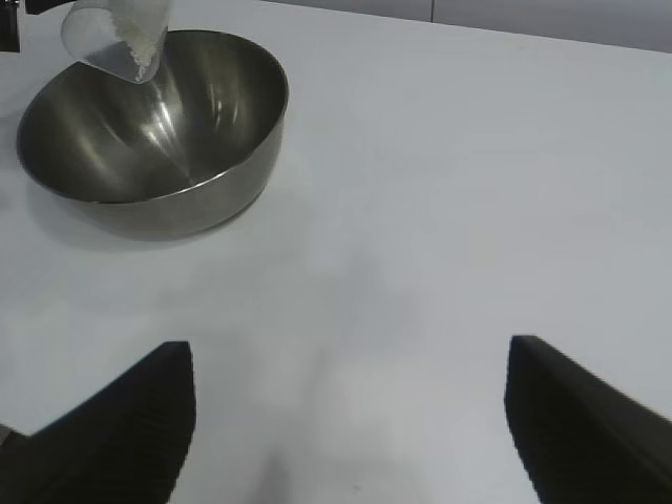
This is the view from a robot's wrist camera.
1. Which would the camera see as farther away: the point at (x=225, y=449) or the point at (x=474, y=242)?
The point at (x=474, y=242)
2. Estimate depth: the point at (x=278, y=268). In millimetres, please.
422 mm
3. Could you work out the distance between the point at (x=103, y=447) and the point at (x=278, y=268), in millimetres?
343 mm
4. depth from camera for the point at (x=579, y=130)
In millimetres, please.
529 mm
